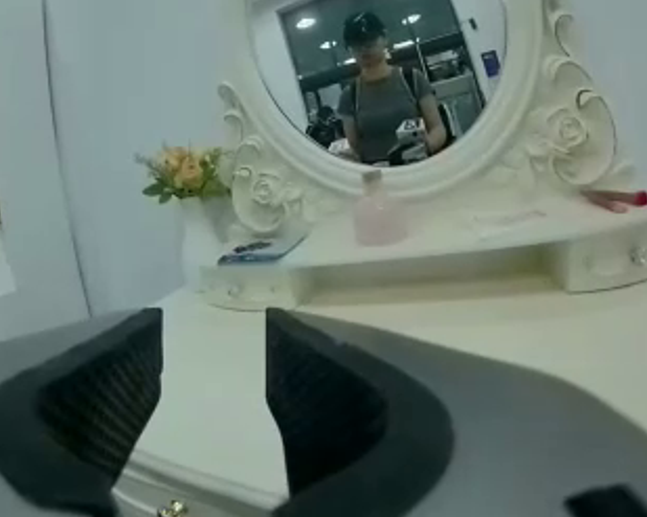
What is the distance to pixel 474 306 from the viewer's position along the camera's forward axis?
44.3cm

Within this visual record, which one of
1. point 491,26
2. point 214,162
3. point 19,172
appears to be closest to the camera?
point 491,26

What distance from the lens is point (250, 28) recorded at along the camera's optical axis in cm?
48.9

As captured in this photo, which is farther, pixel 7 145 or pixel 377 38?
pixel 7 145

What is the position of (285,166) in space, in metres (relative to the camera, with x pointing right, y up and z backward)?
(-0.062, 0.162, -0.553)

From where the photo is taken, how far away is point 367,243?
48.1 cm

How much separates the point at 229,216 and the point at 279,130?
0.756 ft

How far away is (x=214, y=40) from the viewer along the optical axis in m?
0.526

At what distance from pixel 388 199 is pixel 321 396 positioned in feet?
1.332

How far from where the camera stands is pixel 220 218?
65.9 centimetres

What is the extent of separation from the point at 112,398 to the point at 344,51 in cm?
58.6

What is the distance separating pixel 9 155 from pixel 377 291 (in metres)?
1.103

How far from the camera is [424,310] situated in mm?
464

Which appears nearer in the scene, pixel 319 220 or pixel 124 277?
pixel 319 220

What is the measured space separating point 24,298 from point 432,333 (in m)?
1.105

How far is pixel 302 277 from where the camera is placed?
1.730 feet

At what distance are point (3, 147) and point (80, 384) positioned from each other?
3.654 feet

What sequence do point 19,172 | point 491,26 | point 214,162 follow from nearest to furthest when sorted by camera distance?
1. point 491,26
2. point 214,162
3. point 19,172

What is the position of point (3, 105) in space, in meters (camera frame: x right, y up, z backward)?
(-0.995, 0.429, -0.574)

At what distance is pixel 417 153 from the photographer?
52.1 cm

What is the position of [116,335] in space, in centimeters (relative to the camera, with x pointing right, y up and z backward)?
(-5.8, -2.7, -8.3)

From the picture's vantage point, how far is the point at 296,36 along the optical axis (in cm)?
49.5

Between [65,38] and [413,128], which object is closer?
[413,128]
